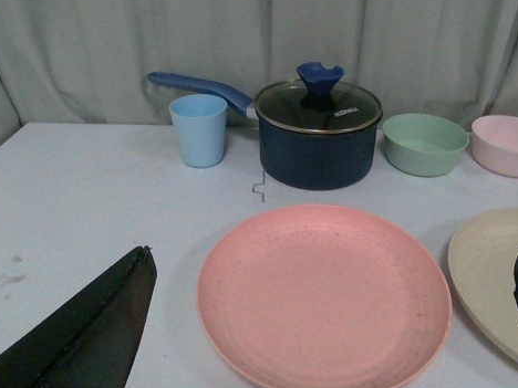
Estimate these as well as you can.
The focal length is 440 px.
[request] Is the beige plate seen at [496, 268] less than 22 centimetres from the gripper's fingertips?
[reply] No.
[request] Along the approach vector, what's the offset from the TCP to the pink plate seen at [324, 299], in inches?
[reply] 8.6 inches.
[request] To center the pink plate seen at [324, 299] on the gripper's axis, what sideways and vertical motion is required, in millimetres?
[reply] 29 millimetres right, 256 millimetres down.
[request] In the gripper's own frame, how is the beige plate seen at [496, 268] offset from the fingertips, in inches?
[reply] 8.1 inches right, 9.9 inches down, 10.0 inches forward.
